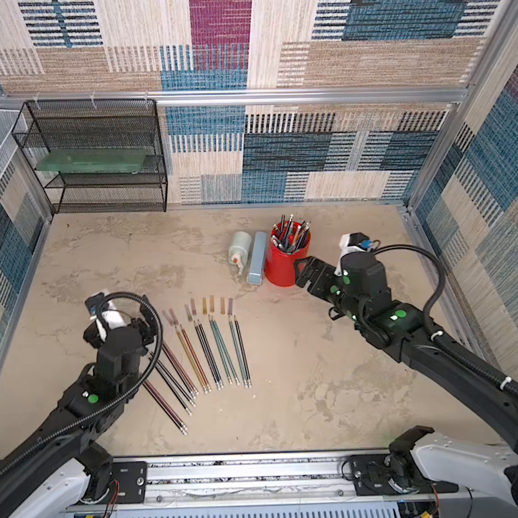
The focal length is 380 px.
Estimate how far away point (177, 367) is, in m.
0.892
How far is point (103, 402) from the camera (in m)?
0.591
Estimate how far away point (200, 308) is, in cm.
99.5
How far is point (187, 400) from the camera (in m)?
0.848
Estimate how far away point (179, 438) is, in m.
0.806
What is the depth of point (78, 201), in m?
1.250
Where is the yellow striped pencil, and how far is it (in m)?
(205, 388), 0.862 m
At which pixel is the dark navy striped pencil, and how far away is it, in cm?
(219, 385), 87.0 cm
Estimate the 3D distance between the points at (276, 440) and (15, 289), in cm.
79.9
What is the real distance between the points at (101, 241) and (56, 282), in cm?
18.2
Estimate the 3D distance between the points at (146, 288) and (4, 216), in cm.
43.0
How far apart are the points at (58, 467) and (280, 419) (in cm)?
47.1
